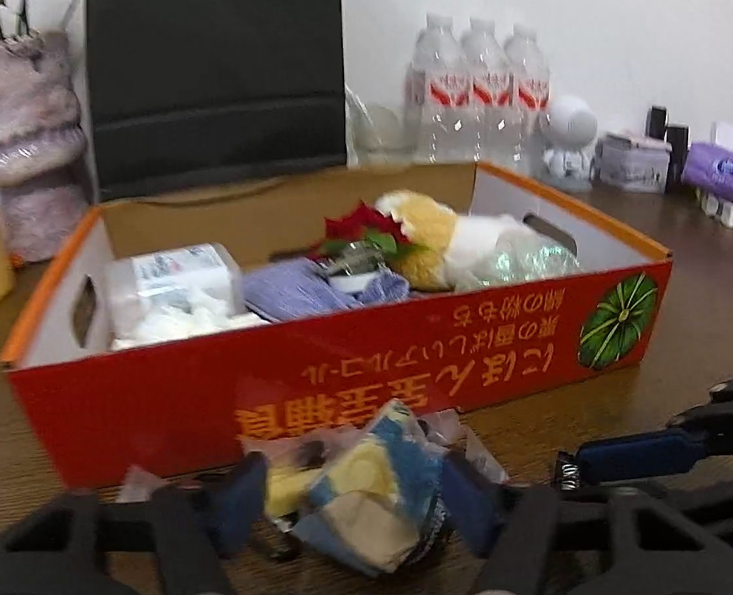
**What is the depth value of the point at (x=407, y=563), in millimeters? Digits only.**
157

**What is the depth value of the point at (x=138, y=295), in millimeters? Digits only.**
265

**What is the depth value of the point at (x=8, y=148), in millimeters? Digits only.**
372

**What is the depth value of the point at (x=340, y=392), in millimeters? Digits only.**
201

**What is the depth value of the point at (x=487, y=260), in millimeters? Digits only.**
324

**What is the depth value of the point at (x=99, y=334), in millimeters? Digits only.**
271

